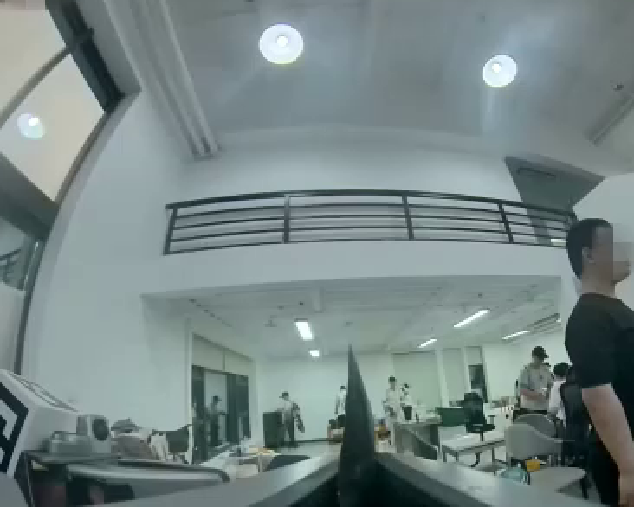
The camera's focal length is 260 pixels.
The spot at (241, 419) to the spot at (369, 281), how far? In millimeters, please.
Approximately 5363 mm.
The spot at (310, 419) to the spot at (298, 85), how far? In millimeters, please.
Approximately 7112 mm.
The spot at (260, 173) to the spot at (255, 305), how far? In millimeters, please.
Approximately 2133 mm.
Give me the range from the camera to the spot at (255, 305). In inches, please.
Approximately 173.3 in.
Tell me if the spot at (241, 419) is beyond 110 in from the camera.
Yes.
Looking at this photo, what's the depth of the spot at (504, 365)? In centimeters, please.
Approximately 590.0 cm.
